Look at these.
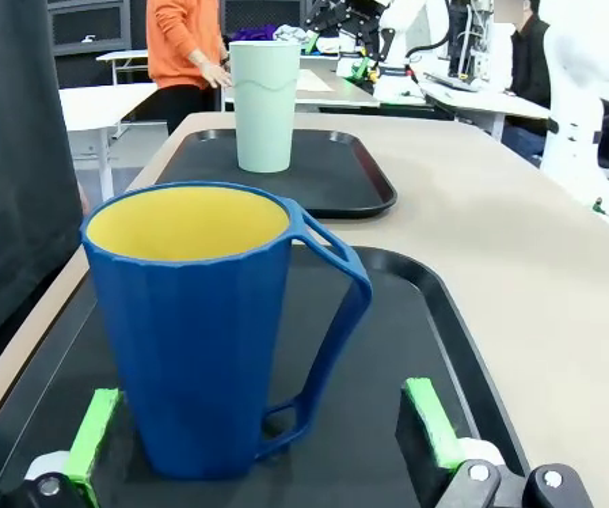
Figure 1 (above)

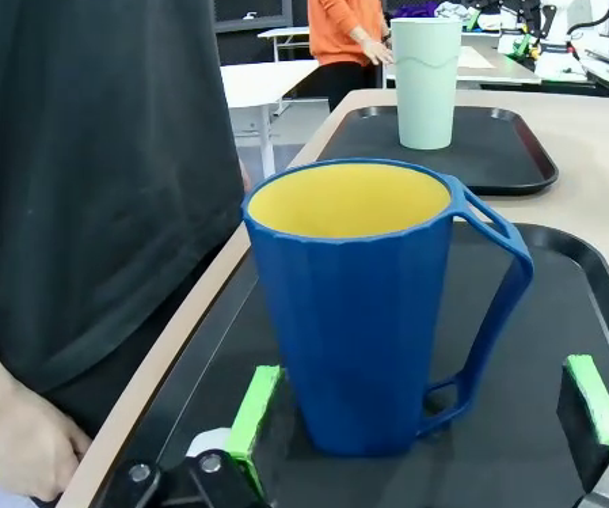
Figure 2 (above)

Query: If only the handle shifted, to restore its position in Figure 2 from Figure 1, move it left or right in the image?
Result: right
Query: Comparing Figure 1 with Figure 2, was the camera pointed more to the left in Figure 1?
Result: no
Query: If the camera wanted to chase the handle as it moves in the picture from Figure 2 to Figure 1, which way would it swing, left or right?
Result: left
